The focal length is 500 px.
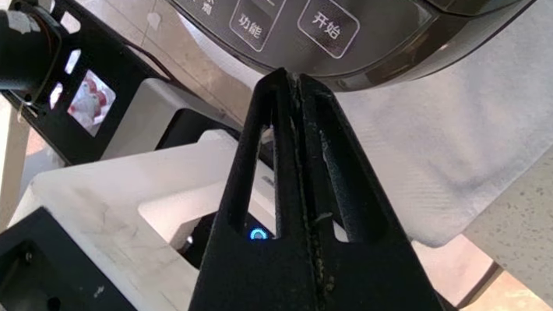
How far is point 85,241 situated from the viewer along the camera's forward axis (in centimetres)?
24.7

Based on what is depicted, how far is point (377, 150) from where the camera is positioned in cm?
42.1

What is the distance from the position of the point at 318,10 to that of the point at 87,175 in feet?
0.575

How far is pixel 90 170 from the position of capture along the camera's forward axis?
297 mm

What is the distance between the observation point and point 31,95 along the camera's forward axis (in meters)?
0.536

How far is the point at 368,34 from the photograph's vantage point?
0.181 m

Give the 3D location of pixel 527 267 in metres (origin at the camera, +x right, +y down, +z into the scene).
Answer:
(0.185, 0.082, 0.393)

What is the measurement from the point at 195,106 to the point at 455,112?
22.9 cm

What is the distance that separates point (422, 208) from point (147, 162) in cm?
22.1

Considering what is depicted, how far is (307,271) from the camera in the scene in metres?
0.082

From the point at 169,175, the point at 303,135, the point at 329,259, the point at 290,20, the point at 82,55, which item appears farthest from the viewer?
the point at 82,55

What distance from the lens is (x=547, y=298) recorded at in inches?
15.46

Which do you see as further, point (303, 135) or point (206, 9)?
point (206, 9)

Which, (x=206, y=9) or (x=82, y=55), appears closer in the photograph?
(x=206, y=9)

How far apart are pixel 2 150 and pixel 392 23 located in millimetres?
733

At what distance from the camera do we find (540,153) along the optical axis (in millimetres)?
353

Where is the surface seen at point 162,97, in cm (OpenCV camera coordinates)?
(-10.9, -5.6, 47.1)

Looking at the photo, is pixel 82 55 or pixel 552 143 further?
pixel 82 55

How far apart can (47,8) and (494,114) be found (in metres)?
0.462

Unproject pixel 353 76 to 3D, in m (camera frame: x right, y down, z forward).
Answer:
(0.029, -0.030, 0.192)

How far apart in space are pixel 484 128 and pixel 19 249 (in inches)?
12.02

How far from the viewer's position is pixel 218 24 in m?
0.217

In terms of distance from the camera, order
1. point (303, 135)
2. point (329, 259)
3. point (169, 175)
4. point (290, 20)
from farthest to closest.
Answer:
1. point (169, 175)
2. point (290, 20)
3. point (303, 135)
4. point (329, 259)
